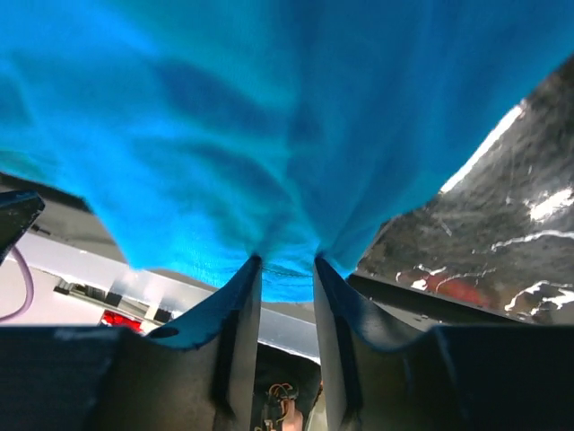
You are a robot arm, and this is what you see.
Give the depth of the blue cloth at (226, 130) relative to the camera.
8 cm
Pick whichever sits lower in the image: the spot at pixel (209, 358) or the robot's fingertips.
the spot at pixel (209, 358)
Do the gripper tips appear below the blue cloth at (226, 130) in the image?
yes
